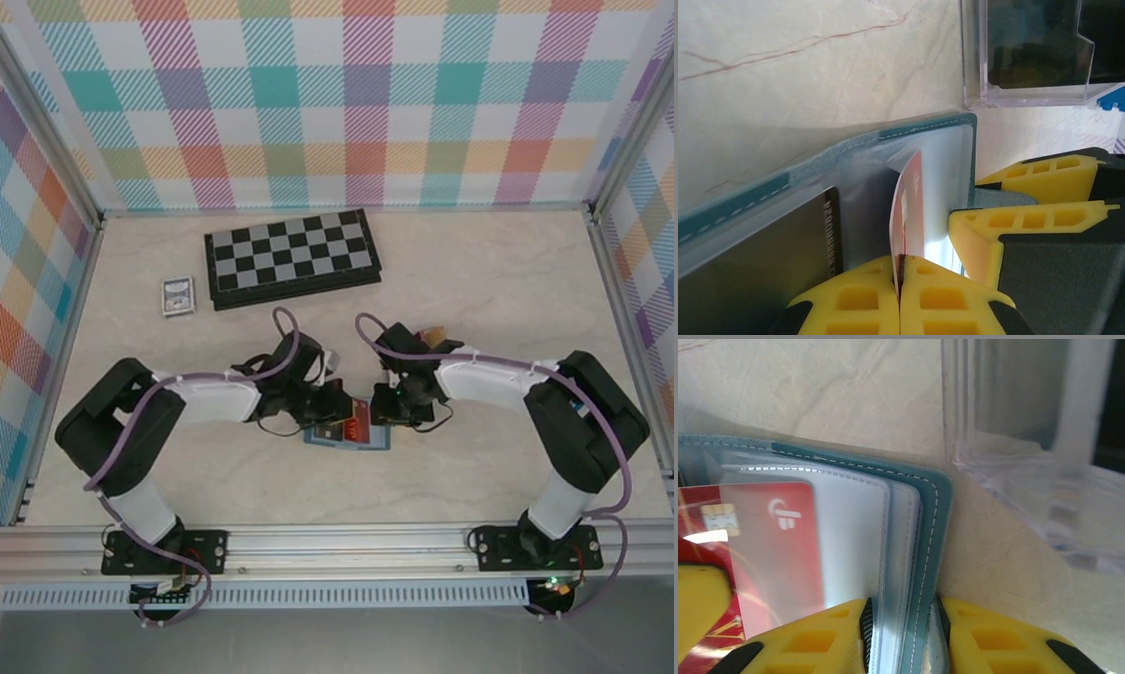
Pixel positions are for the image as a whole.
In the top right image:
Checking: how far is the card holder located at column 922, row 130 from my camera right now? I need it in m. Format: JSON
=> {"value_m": 0.111}
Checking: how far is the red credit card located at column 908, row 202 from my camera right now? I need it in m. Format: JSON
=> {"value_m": 0.104}
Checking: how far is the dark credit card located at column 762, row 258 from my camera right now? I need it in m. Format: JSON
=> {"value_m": 0.072}
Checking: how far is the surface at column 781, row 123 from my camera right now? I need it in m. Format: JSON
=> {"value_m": 0.075}
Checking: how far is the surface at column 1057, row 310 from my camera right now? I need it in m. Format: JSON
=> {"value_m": 0.094}
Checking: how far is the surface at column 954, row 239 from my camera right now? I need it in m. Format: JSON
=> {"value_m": 0.127}
